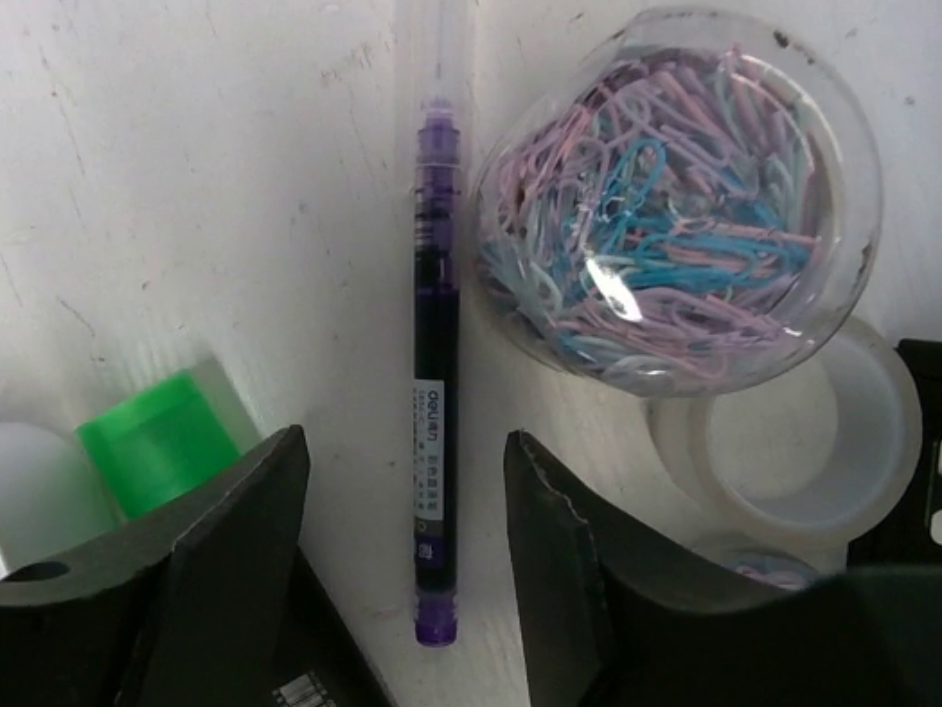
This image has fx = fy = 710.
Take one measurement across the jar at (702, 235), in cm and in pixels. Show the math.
True size ≈ 6.2 cm
Edges: (558, 84), (814, 352)
Size in the image = √((814 - 558)² + (352 - 84)²) = 371 px
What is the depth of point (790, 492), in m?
0.163
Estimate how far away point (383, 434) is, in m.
0.155
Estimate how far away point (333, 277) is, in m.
0.152
